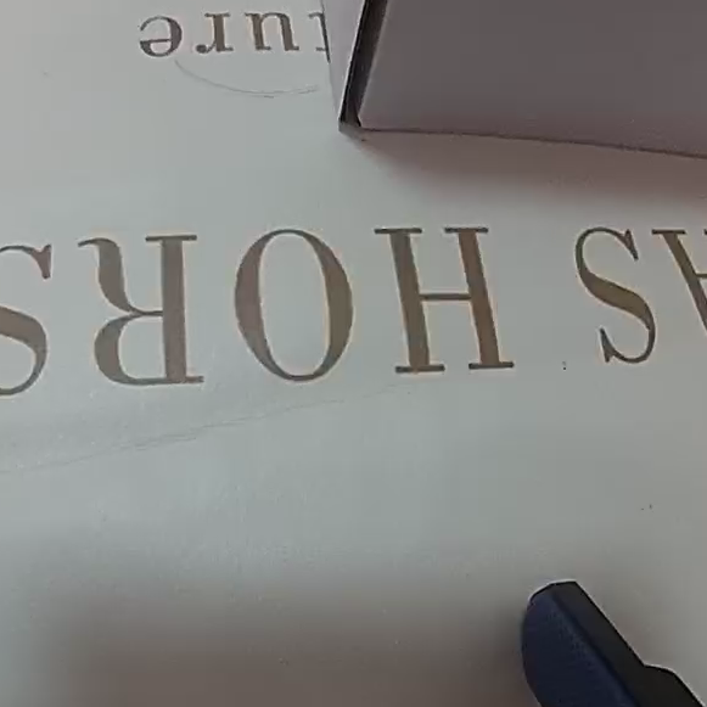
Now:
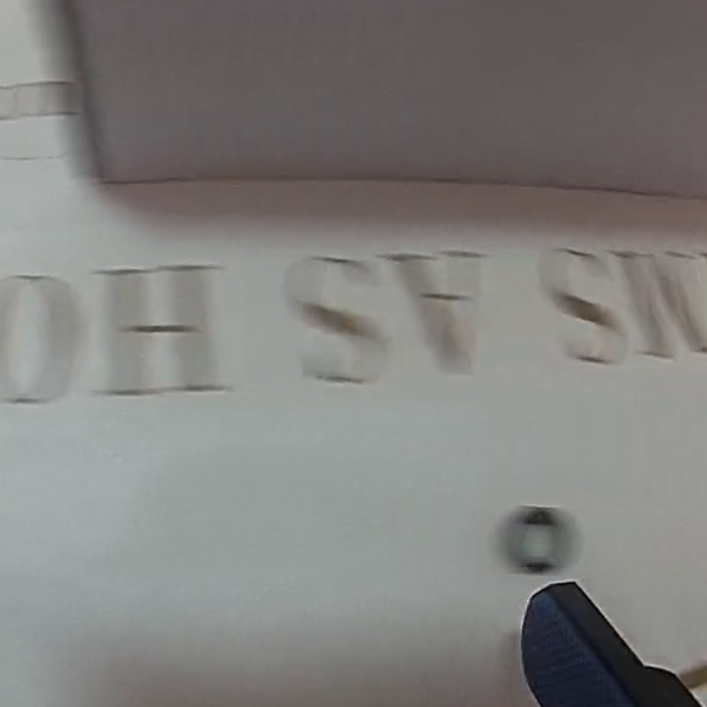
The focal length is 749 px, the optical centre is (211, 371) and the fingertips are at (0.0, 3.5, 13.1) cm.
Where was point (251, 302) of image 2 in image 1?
[524, 271]
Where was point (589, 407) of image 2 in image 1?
out of view
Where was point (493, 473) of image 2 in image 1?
out of view
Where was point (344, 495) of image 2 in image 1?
[632, 482]
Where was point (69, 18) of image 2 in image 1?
out of view
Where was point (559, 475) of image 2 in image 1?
out of view
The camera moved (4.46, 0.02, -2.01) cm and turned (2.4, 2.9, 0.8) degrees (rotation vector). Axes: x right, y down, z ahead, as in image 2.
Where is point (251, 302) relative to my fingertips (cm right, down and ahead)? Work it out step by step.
In image 1: (524, 271)
Lens distortion: too large to triangulate
Depth ≈ 15.5 cm
Right of the camera = (x − centre x) × depth / focal length = (251 − 211) × 15.5 / 749 = 0.8 cm
Down from the camera = (y − centre y) × depth / focal length = (302 − 371) × 15.5 / 749 = -1.4 cm
Offset = (right, down, depth) − fingertips = (0.8, -1.4, 15.5) − (0.0, 3.5, 13.1) = (0.8, -4.9, 2.4) cm
Is that point where the fingertips would close? no
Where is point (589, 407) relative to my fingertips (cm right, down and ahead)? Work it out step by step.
In image 1: out of view, so can't triangulate
Depth ≈ 14.9 cm
Right of the camera ≈ 8.3 cm
Down from the camera ≈ 0.8 cm
Offset = (right, down, depth) − fingertips = (8.3, 0.8, 14.9) − (0.0, 3.5, 13.1) = (8.3, -2.7, 1.8) cm
Is that point where the fingertips would close? no
